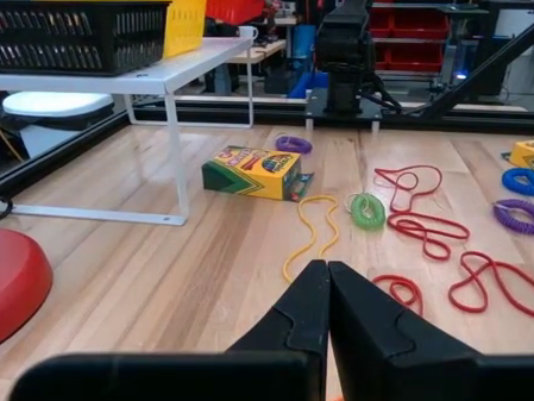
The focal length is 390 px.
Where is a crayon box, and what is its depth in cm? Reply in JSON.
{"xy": [255, 173], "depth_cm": 41.6}
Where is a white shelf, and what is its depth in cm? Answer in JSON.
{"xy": [125, 85], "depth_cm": 30.8}
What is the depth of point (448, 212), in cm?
39.8
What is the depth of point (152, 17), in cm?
33.4
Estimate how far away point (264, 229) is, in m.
0.371
